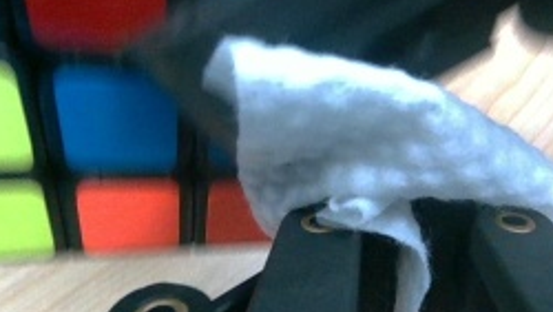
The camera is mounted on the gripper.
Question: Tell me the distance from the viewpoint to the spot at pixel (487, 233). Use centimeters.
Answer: About 7.6cm from the camera.

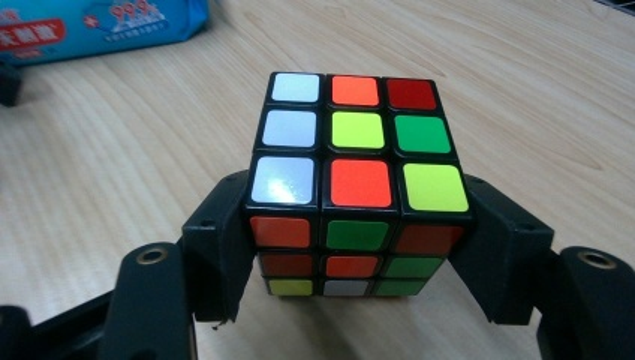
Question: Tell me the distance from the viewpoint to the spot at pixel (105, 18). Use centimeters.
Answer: About 19.0cm from the camera.

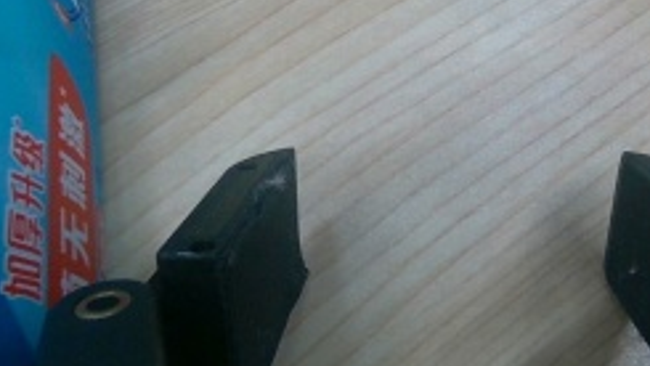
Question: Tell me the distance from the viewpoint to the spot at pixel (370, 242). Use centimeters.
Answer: About 11.0cm from the camera.

